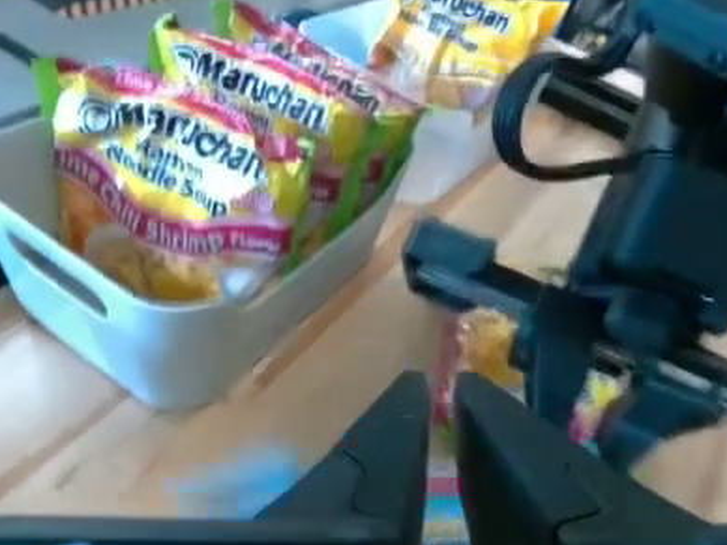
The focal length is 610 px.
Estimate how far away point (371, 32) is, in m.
0.49
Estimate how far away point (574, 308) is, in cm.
22.3
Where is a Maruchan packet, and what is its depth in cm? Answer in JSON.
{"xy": [182, 180], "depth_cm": 27.4}
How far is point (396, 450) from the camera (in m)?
0.07
